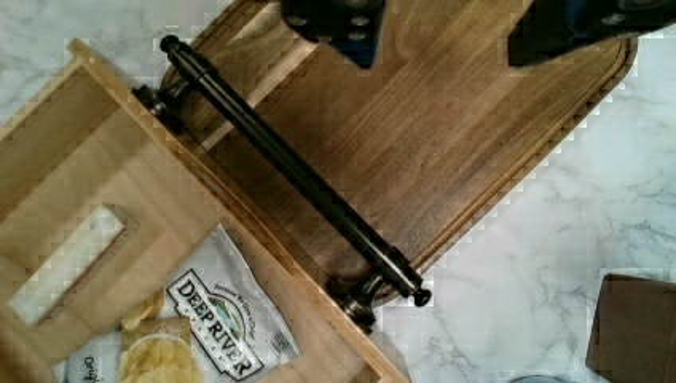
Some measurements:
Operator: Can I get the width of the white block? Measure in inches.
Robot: Approximately 1 inch
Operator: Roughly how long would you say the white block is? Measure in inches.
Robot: Approximately 5 inches
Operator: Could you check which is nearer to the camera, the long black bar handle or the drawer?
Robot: The long black bar handle
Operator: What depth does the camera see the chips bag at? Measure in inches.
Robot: Approximately 16 inches
